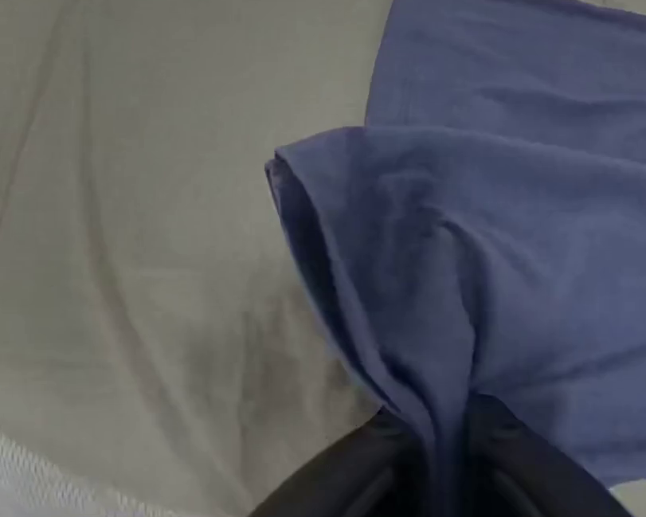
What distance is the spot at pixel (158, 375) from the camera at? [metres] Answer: 0.18m
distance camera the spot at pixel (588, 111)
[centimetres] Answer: 20cm
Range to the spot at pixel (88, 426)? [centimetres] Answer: 17cm
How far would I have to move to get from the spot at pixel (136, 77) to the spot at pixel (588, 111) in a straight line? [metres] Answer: 0.26m
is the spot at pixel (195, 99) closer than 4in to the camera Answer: No
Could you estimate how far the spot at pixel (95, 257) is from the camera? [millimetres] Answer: 203mm
